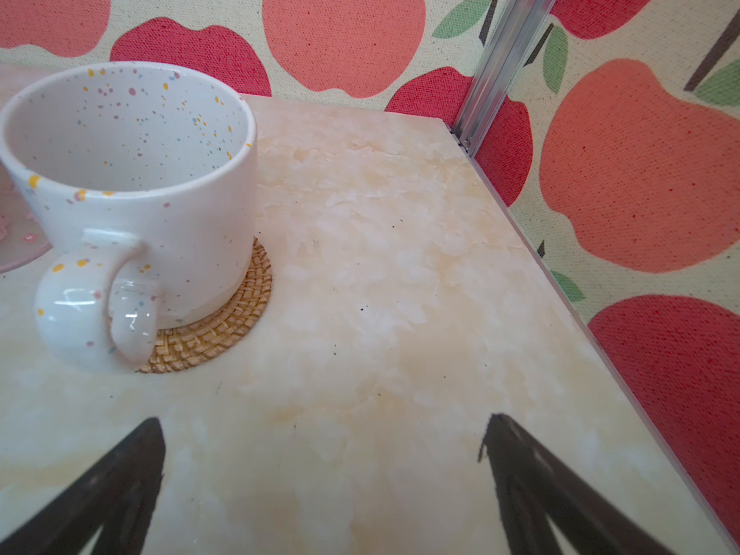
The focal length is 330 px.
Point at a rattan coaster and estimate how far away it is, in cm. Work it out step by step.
Position in the image: (187, 346)
Endpoints: (159, 373), (270, 267)
Size in the image = √((270 - 159)² + (373 - 267)²) = 153 px
Actual size ≈ 8.2 cm
Depth = focal length · actual size / size in the image = 330 · 8.2 / 153 = 17.7 cm
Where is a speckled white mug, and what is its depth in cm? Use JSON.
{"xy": [124, 142], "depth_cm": 17.2}
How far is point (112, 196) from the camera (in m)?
0.103
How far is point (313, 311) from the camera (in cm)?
20.8
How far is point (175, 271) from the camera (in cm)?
13.1
